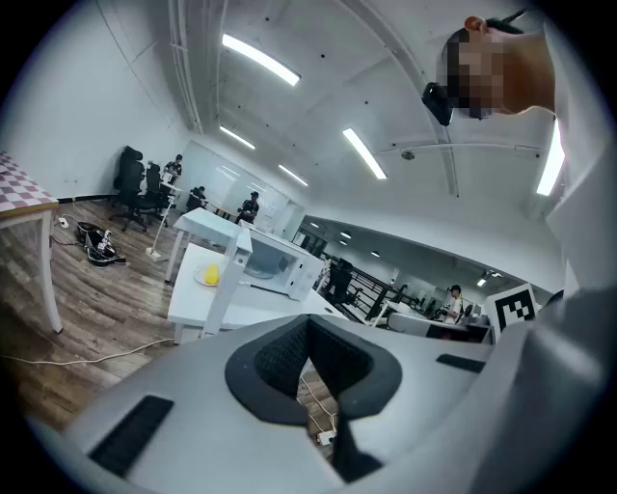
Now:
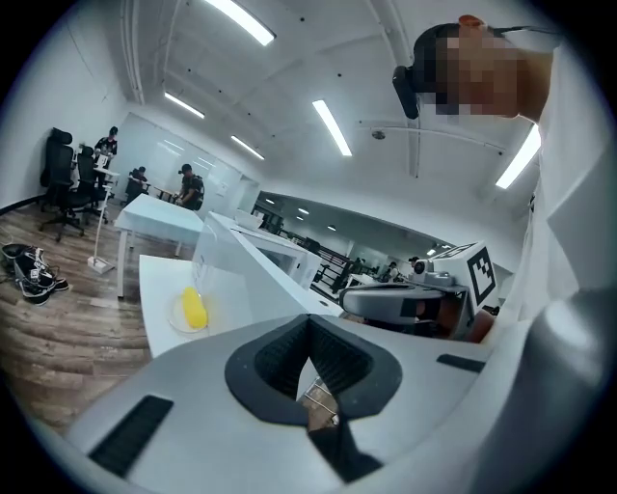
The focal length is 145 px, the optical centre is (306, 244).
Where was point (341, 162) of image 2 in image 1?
[378, 185]
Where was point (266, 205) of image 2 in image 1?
[311, 229]
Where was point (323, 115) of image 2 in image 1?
[353, 141]
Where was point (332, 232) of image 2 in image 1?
[375, 258]
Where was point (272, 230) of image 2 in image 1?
[314, 251]
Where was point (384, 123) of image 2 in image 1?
[415, 142]
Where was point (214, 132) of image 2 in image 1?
[264, 161]
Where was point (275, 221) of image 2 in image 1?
[318, 244]
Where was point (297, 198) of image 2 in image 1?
[339, 222]
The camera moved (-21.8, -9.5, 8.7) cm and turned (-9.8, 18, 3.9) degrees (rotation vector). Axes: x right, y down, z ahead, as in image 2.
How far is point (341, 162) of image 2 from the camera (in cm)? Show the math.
Same point in image 1: (378, 185)
Lens distortion: too large to triangulate
Estimated depth ≈ 369.1 cm
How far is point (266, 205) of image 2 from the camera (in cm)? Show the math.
Same point in image 1: (311, 229)
Lens distortion: small
Corrected for the turn = (311, 229) rotated by (9.8, -18, -3.9) degrees = (262, 203)
Shift in x = 262 - 266 = -4 px, too small to triangulate
Estimated depth ≈ 554.4 cm
